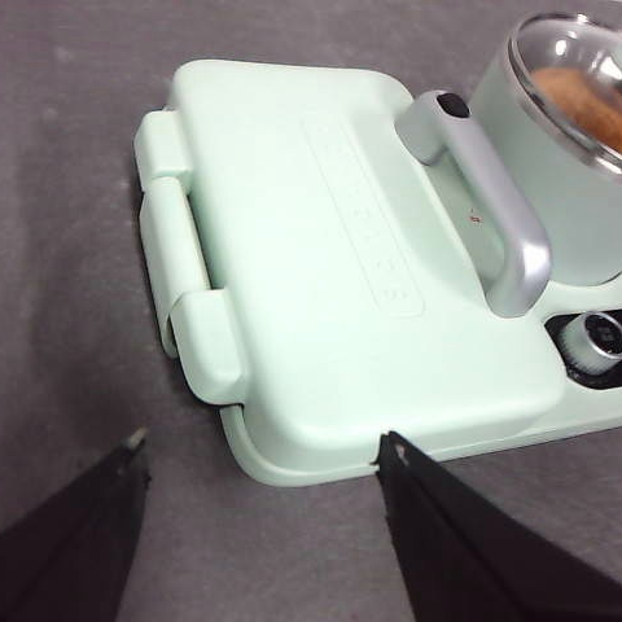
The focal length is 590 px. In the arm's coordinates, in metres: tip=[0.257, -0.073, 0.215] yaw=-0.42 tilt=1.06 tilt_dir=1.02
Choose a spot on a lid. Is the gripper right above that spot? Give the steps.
Lid: at (596, 84)
Spot straight below the gripper: below the image
Gap right in the image ~ 0.221 m
Gap up in the image ~ 0.288 m
Image right, in the arm's axes = (cos(yaw), sin(yaw)) = (cos(-0.42), sin(-0.42)) = (0.913, -0.408)
Image up, in the arm's axes = (-sin(yaw), cos(yaw)) = (0.408, 0.913)
Move = gap right * image right + gap up * image up = 0.221 * (0.913, -0.408) + 0.288 * (0.408, 0.913) = (0.319, 0.173) m
Goal = tip + move = (0.257, -0.073) + (0.319, 0.173) = (0.576, 0.100) m
Distance to move = sqrt(0.319**2 + 0.173**2) = 0.363 m
Lined up (within 0.02 m)? 0.363 >= 0.02, so no
